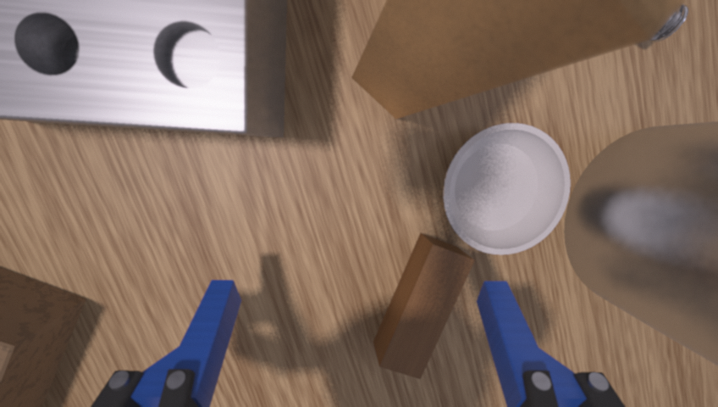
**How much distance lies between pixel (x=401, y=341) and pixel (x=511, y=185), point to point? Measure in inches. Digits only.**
3.4

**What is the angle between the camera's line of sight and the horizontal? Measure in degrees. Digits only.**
78

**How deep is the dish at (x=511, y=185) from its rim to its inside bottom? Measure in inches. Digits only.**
0.4

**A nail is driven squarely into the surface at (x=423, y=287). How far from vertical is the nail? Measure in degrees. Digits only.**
0

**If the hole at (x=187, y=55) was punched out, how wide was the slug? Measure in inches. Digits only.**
0.5

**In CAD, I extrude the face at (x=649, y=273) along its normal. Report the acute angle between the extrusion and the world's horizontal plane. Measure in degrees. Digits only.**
1

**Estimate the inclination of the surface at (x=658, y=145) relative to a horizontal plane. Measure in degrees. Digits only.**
89

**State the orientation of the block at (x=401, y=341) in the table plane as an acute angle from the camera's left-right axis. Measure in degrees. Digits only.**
68

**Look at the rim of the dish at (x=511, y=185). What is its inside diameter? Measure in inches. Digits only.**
2.1

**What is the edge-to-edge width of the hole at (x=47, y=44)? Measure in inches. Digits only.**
0.5

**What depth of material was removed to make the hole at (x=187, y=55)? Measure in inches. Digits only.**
0.2

